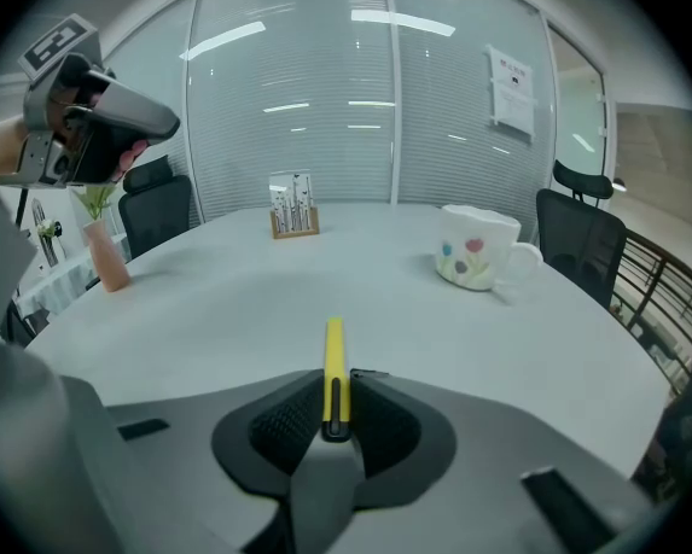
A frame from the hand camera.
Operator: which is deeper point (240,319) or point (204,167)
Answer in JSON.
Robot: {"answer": "point (204,167)"}
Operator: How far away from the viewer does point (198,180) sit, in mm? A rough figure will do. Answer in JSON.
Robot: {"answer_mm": 798}
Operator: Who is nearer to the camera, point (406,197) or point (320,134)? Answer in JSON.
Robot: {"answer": "point (320,134)"}
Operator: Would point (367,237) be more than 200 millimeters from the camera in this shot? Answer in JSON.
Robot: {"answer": true}
